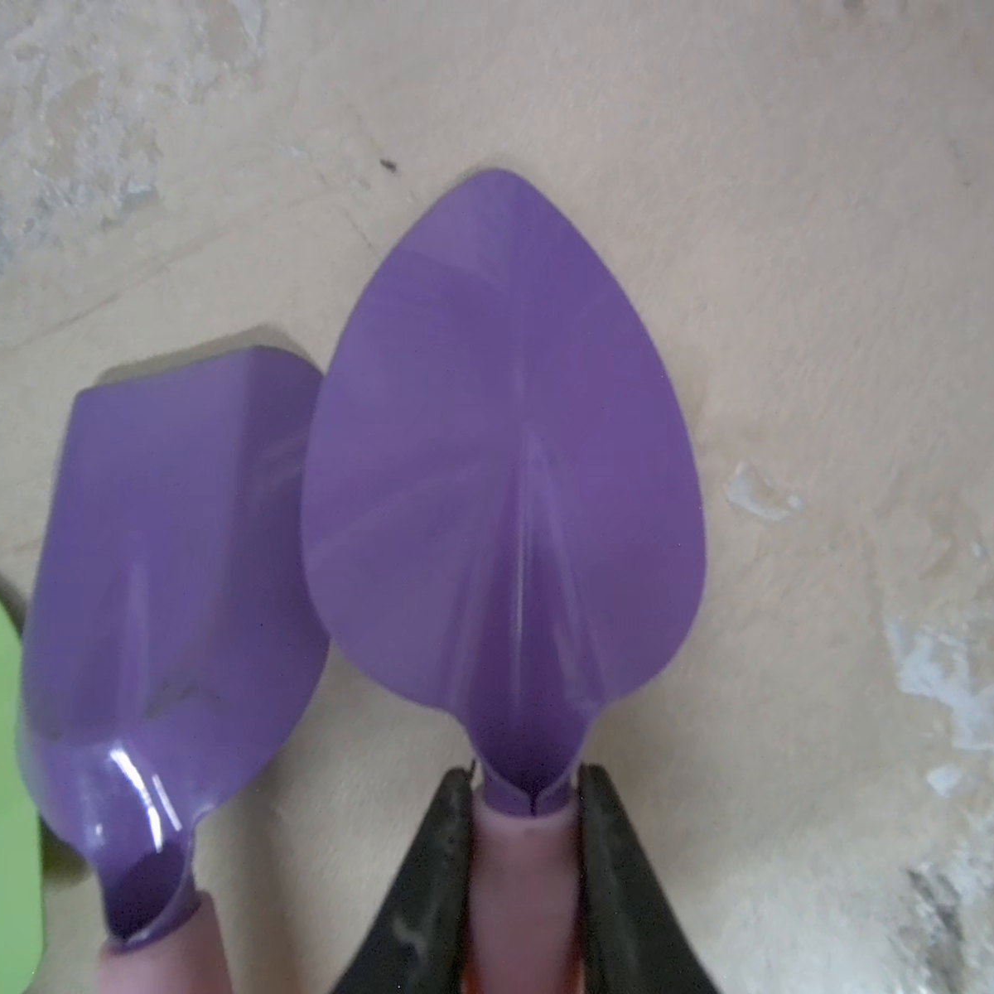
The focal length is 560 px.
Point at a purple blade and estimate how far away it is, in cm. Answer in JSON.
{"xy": [178, 644], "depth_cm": 9.7}
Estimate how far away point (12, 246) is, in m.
0.142
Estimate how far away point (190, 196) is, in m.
0.137
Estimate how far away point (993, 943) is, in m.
0.098
